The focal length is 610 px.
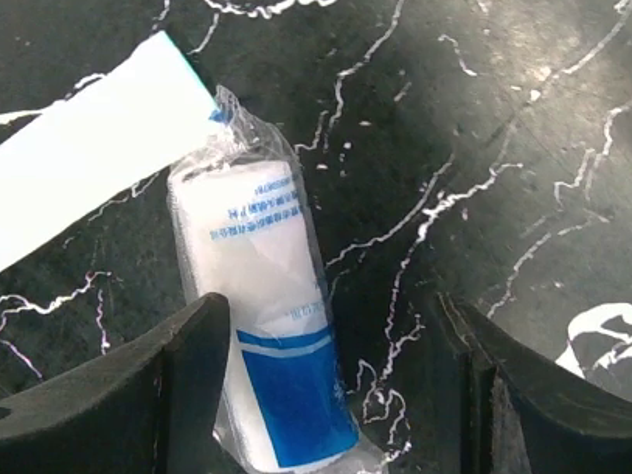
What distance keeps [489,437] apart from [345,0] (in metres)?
0.115

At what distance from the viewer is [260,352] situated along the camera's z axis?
15.2cm

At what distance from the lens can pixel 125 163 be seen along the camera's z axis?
6.78 inches

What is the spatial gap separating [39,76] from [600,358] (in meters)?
0.177

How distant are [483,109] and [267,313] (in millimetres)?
76

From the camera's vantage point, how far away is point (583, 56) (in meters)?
0.148

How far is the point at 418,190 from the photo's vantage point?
165mm

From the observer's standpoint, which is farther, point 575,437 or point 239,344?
point 239,344

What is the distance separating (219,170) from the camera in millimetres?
153

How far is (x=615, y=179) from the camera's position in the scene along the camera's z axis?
15.5 centimetres

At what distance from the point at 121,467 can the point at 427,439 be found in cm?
12.7

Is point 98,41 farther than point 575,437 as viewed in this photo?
Yes

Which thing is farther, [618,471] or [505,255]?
[505,255]

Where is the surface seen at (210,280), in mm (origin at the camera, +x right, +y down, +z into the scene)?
(-26, 11, 152)

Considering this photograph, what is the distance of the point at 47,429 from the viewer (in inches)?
2.58

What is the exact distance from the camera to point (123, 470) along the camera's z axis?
0.079 m

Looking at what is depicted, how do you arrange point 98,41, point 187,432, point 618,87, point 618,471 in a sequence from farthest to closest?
point 98,41 → point 618,87 → point 187,432 → point 618,471

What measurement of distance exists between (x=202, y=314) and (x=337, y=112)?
0.068 metres

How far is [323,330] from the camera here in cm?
16.0

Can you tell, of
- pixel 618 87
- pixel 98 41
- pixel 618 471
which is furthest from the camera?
pixel 98 41

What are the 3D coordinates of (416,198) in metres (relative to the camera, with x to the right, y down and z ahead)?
(0.028, -0.011, 0.166)

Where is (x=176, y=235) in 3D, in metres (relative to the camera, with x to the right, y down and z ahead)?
(-0.040, 0.000, 0.181)

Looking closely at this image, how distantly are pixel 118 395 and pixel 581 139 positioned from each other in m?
0.128
